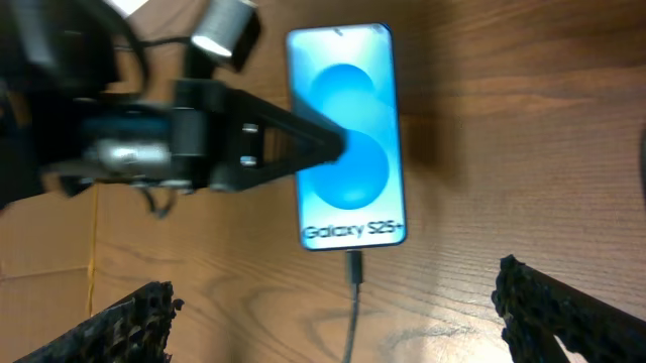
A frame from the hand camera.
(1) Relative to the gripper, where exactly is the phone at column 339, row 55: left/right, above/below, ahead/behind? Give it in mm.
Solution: 13 to the right / 55 up / 179 forward
